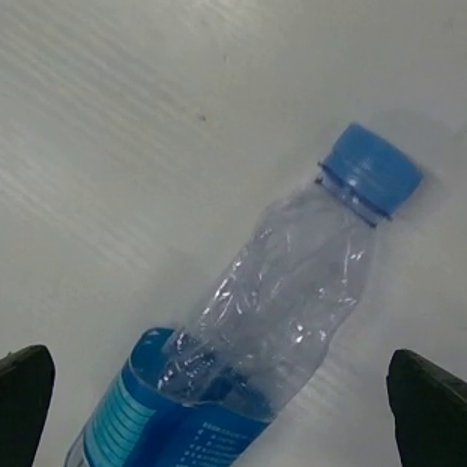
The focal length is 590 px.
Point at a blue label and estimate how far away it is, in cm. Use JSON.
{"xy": [147, 451], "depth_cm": 21.1}
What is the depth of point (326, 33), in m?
0.21
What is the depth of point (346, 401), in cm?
25.4
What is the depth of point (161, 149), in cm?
23.2
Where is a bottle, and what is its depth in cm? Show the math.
Pixel: (201, 386)
Endpoints: (181, 326), (274, 415)
Size in pixels = √((274 − 181)² + (415 − 326)²) = 129 px
True size ≈ 5.3 cm
Depth = focal length × true size ÷ size in pixels = 590 × 5.3 ÷ 129 = 24.2 cm
